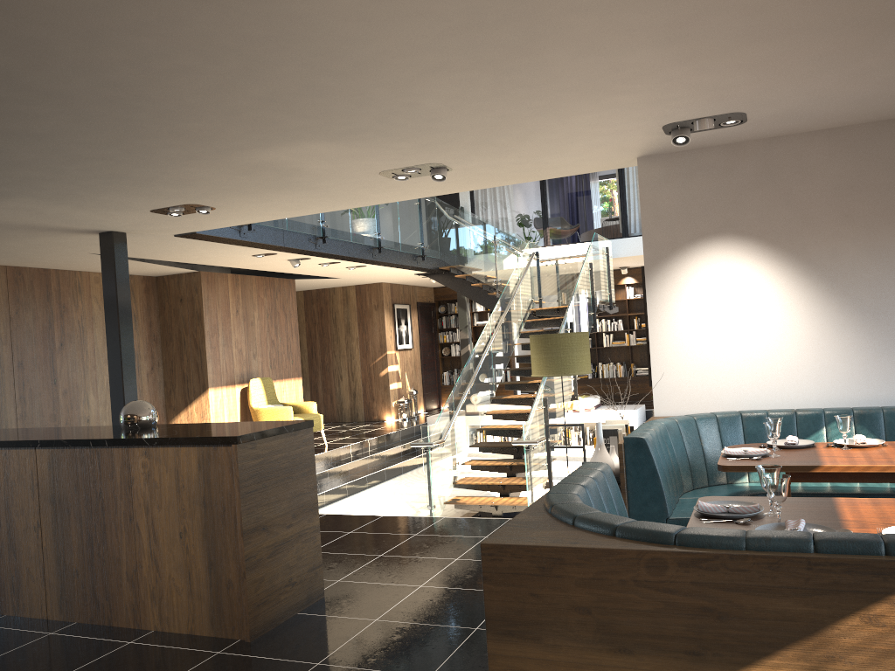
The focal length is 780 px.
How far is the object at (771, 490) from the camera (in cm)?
307.3
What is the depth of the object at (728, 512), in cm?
312.3
